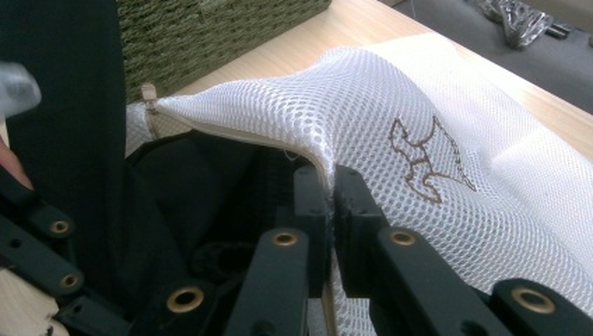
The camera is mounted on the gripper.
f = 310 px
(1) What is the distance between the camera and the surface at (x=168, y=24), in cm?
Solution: 27.8 cm
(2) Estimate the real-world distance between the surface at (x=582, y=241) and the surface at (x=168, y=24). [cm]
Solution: 40.4 cm
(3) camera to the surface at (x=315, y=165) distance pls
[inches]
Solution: 4.2 in
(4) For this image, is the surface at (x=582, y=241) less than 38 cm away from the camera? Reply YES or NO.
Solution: YES
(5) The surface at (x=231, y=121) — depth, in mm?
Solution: 133 mm
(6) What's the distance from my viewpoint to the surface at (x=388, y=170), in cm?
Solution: 15.3 cm
